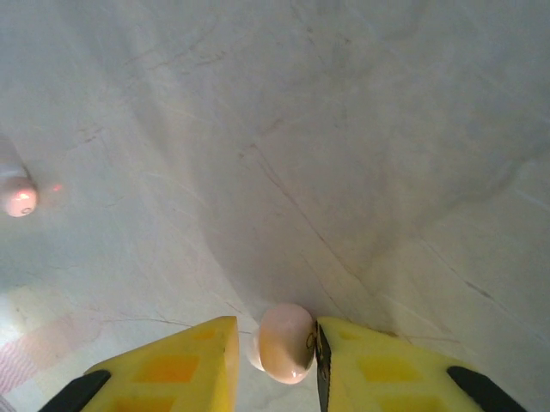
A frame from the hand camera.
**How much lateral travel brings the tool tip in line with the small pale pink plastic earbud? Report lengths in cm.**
Right 0.3 cm

